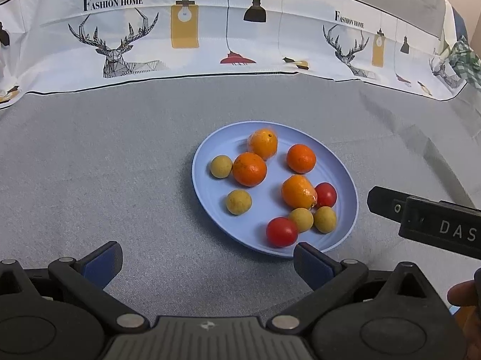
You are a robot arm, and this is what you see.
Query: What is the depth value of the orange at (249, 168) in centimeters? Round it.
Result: 28
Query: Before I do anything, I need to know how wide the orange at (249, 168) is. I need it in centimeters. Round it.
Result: 4
